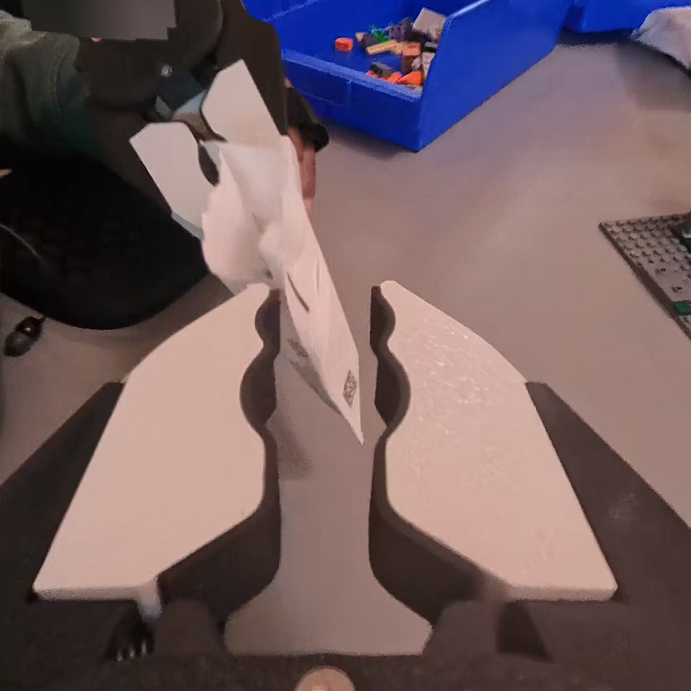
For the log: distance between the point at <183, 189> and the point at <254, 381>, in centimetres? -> 16.4 cm
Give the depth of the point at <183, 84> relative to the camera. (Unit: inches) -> 9.3 in
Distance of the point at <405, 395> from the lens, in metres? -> 0.093 m
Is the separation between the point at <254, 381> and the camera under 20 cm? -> yes
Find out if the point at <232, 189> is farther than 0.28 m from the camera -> no
